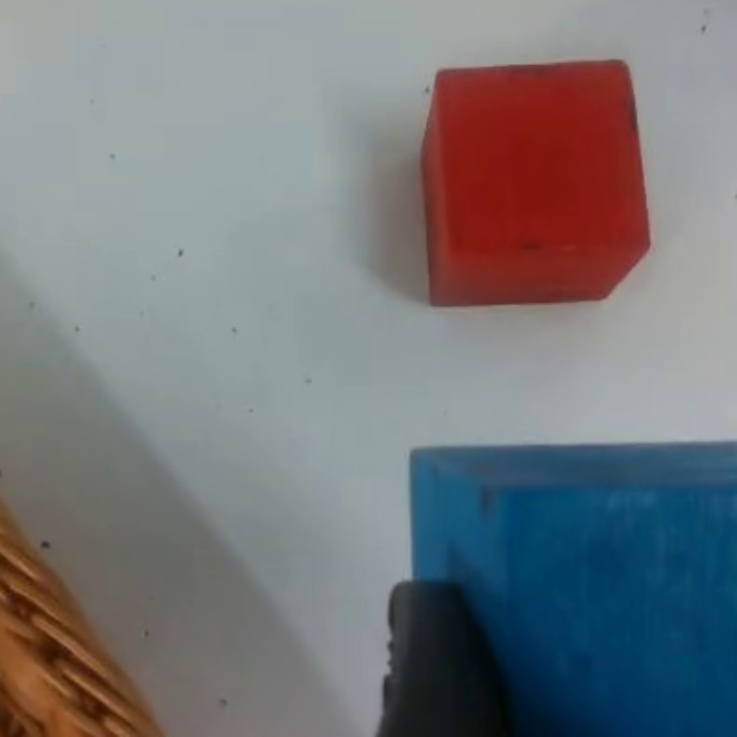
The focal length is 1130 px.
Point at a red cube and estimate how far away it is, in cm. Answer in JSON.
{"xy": [531, 181], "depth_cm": 27.5}
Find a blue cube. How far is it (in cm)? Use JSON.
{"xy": [649, 597], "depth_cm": 9.2}
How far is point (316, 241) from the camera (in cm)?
32.8
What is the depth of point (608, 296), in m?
0.32
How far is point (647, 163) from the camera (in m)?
0.33
